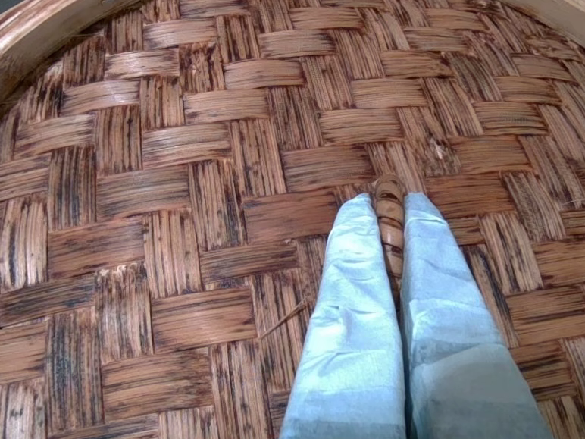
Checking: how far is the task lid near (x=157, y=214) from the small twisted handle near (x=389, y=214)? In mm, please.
64mm

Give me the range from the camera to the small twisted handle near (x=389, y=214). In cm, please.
13.5cm

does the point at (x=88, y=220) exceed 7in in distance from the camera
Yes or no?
no

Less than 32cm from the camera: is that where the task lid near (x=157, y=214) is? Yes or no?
yes

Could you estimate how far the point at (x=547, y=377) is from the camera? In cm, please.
12.1cm

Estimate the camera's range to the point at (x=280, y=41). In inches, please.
6.6in

